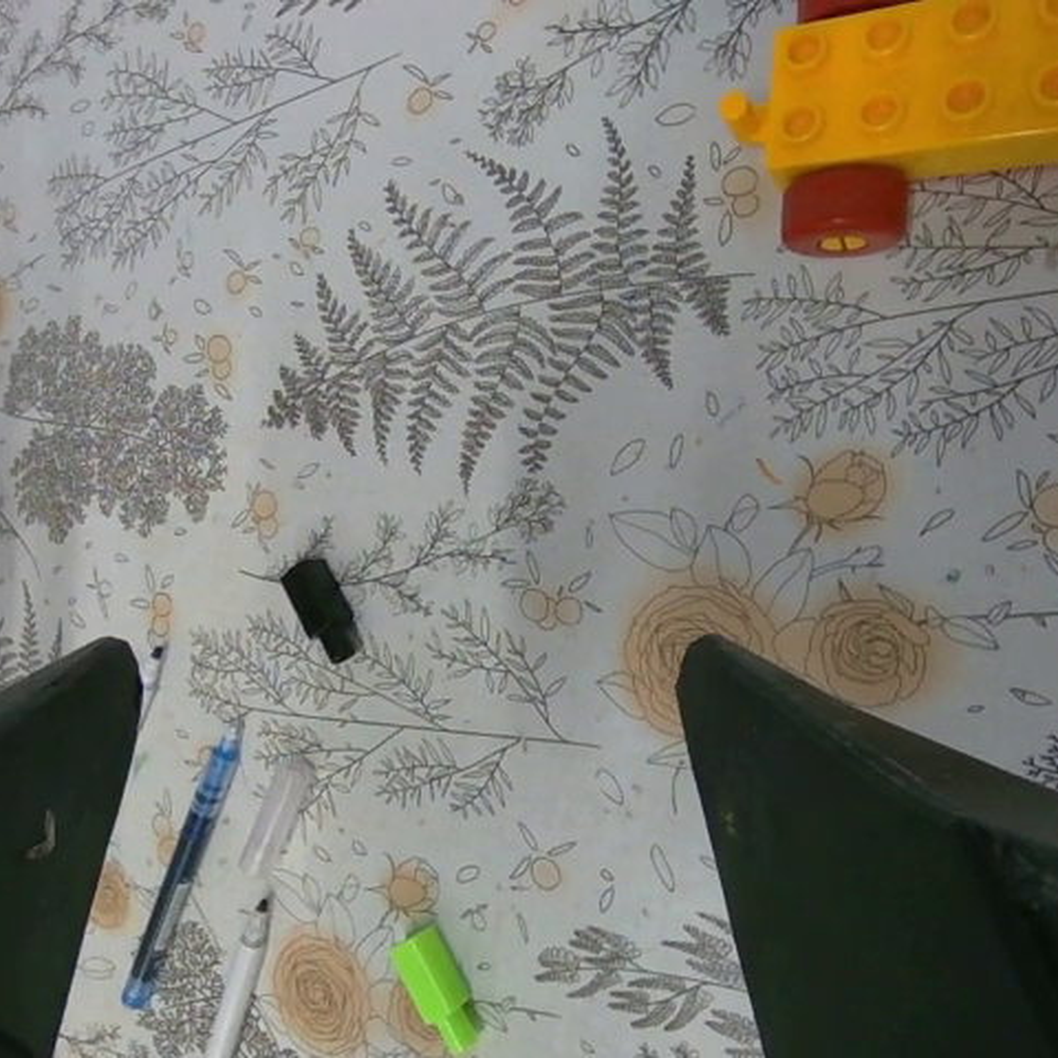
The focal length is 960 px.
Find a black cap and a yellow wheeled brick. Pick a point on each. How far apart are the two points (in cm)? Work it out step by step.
Black cap: pixel (320, 611), depth ≈ 30.2 cm
Yellow wheeled brick: pixel (1012, 100), depth ≈ 18.9 cm
Difference in the image plane ≈ 18.6 cm
Depth difference = 30.2 − 18.9 = 11.3 cm
Straight-line distance = √(difference in the image plane² + depth difference²) = √(18.6² + 11.3²) = 21.8 cm
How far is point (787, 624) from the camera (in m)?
0.239
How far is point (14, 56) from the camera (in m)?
0.402
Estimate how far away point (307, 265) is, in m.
0.319
